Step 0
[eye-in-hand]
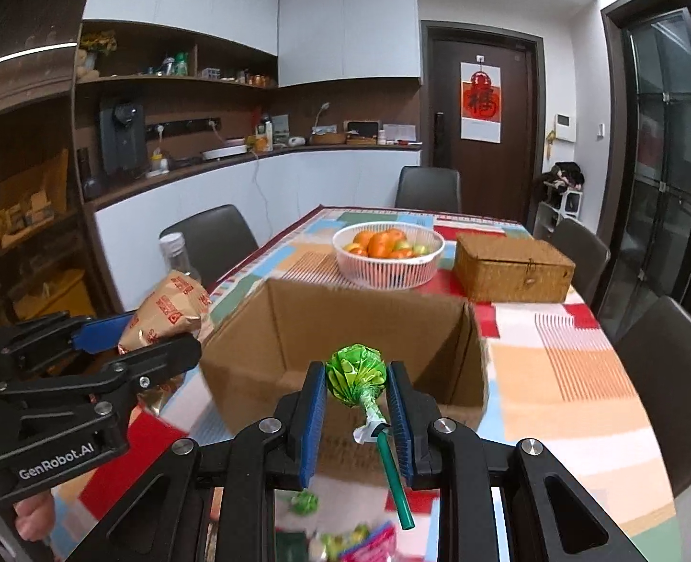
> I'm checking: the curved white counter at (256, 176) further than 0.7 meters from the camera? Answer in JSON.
{"estimate": true}
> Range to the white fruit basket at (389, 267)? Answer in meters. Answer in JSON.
{"estimate_m": 0.57}
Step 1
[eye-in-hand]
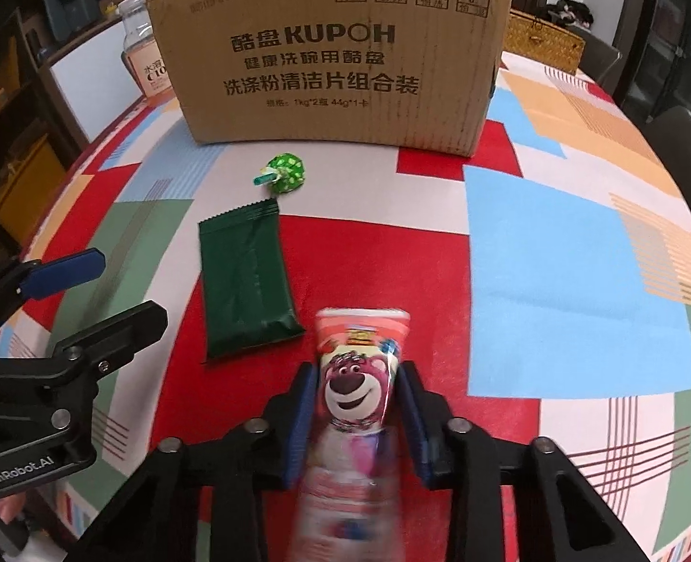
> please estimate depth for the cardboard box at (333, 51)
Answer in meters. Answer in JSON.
{"estimate_m": 0.14}
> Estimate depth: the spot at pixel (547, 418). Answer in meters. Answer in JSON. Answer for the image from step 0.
{"estimate_m": 0.29}
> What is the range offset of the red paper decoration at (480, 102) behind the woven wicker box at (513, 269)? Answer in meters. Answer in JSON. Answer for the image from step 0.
{"estimate_m": 1.36}
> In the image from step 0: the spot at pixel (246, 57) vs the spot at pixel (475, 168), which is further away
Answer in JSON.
{"estimate": "spot at pixel (475, 168)"}
